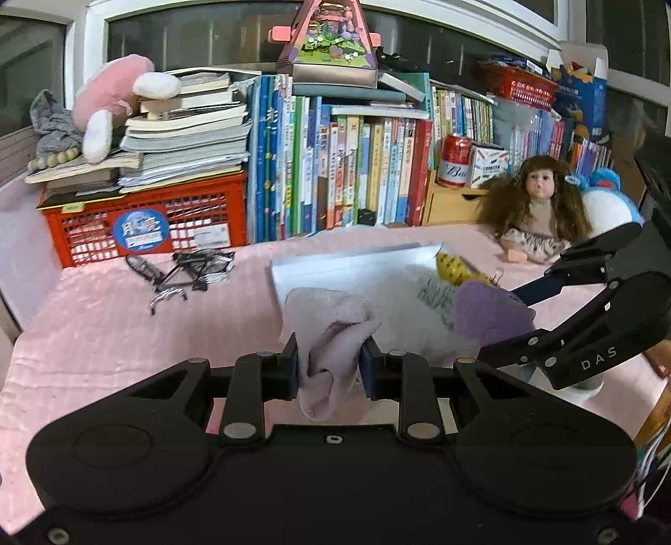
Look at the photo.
**Question:** depth from camera for the sock at 331,331
Use cm.
**Answer:** roughly 13.2 cm

**Question:** depth from camera for the surface at 415,29
Use cm.
**Answer:** roughly 66.7 cm

**Question:** depth from camera for the surface at 318,390
Use cm.
**Answer:** roughly 12.8 cm

**Question:** depth from camera for the surface at 451,330
Use cm.
**Answer:** roughly 33.9 cm

**Question:** depth from camera for the surface at 163,299
Use cm.
**Answer:** roughly 40.4 cm

**Question:** depth from camera for the surface at 139,337
Use cm.
**Answer:** roughly 33.5 cm

**Question:** What is the direct line distance between the sock at 331,331 and the surface at 415,29, in cm?
**Answer:** roughly 89.3 cm

